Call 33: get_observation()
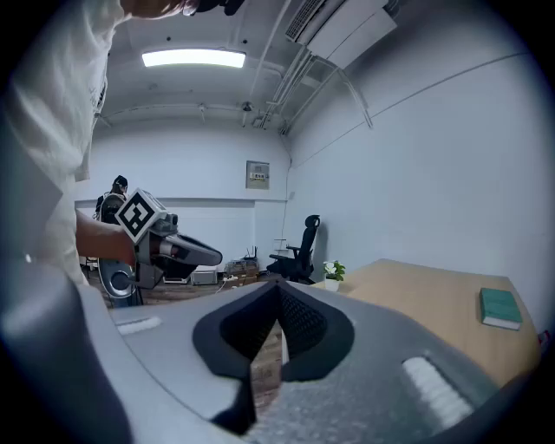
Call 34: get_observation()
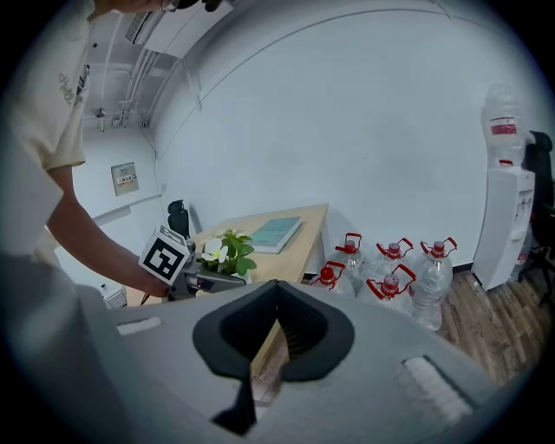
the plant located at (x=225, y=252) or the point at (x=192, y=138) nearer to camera the plant located at (x=225, y=252)
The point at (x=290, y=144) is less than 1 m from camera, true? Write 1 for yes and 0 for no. 1
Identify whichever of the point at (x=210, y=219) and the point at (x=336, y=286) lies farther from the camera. the point at (x=210, y=219)
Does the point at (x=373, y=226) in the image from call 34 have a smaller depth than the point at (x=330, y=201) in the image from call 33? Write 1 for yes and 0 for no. 1
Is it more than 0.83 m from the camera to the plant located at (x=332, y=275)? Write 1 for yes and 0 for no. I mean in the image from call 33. 0
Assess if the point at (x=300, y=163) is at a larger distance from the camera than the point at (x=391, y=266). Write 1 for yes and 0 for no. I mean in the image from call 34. 1
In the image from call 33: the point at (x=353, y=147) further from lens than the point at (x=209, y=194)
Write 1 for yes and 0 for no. 0
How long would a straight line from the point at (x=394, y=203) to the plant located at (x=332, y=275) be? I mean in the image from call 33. around 0.88 m
